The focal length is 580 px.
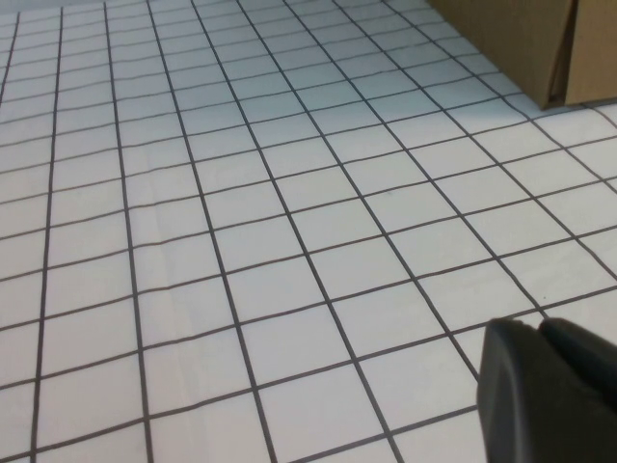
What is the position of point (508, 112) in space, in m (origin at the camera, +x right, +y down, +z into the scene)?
(0.140, -0.088, 0.417)

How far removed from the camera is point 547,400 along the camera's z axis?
0.086 meters

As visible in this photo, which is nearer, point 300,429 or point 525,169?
point 300,429

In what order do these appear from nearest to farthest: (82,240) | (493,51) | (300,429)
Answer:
(300,429)
(82,240)
(493,51)

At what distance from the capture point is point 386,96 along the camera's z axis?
45.0cm

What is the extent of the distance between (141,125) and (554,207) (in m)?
0.299

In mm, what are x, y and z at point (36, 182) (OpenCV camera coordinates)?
(-186, -37, 402)

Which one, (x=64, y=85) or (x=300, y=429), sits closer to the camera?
(x=300, y=429)

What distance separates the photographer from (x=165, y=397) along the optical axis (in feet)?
0.857

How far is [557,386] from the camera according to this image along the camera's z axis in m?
0.090

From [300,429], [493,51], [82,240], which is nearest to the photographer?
[300,429]

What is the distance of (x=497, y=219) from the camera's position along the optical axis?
331 millimetres

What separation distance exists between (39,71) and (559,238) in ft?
1.542

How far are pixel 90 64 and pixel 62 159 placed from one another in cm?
16.5

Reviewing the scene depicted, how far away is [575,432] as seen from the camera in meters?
0.078

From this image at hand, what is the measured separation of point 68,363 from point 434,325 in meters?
0.174

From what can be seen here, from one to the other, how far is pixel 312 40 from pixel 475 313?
1.153 ft

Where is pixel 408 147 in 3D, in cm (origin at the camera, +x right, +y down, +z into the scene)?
(6.6, -6.1, 39.6)

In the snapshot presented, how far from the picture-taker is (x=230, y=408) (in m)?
0.254

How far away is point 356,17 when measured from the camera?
575 mm

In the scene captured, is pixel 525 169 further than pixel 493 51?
No

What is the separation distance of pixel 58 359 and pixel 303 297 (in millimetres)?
121

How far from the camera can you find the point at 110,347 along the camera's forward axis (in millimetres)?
286
